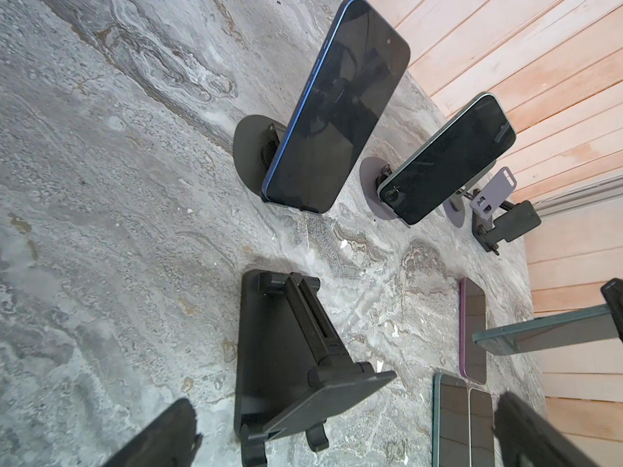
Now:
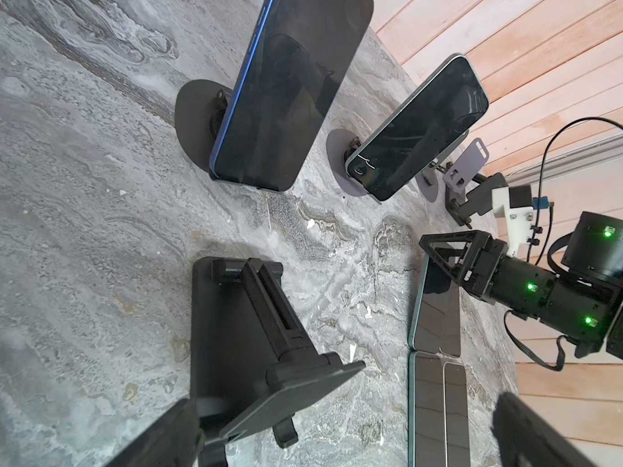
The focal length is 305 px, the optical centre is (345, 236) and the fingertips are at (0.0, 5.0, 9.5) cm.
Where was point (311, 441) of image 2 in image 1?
[339, 451]
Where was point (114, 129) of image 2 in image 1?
[186, 157]
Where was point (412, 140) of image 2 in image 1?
[441, 168]
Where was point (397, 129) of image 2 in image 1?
[428, 157]
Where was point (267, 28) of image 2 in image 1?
[319, 76]
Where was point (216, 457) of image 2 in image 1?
[257, 452]
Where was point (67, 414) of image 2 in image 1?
[138, 398]
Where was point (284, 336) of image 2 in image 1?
[323, 343]
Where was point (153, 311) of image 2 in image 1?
[208, 315]
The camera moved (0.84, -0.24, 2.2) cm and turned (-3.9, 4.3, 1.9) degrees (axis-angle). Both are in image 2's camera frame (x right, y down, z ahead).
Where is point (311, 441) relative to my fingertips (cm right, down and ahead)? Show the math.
Same point in image 1: (339, 451)
Lens distortion: small
With the camera's turn undone = (339, 451) rotated by (3.9, -4.3, -1.9) degrees = (323, 422)
Disparity in y = 422 − 441 = -19 px
Pixels from centre = 422 − 236 = 186 px
Depth = (focal length × move down − pixels from centre × move ahead) / disparity = (305 × (-0.24) − 186 × 2.2) / (-19) = (-73.2 − 409.2) / (-19) = -482.4 / (-19) = 25.4 cm
Right of the camera ≈ -2.8 cm
Down from the camera ≈ 16.0 cm
Offset = (right, down, depth) − fingertips = (-2.8, 16.0, 25.4) − (0.0, 5.0, 9.5) = (-2.8, 11.0, 15.9) cm
Is that point where the fingertips would close? no
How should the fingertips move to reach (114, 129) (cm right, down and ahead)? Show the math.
Same point in image 1: (186, 157)
Lens distortion: small
With the camera's turn undone = (186, 157) rotated by (3.9, -4.3, -1.9) degrees = (149, 136)
Disparity in x = 149 − 114 = 35 px
Pixels from centre = 149 − 345 = -196 px
Depth = (focal length × move right − pixels from centre × move ahead) / disparity = (305 × 0.84 − (-196) × 2.2) / 35 = (256.2 − (-431.2)) / 35 = 687.4 / 35 = 19.6 cm
Right of the camera ≈ -14.9 cm
Down from the camera ≈ -6.5 cm
Offset = (right, down, depth) − fingertips = (-14.9, -6.5, 19.6) − (0.0, 5.0, 9.5) = (-14.9, -11.5, 10.1) cm
Is that point where the fingertips would close? no
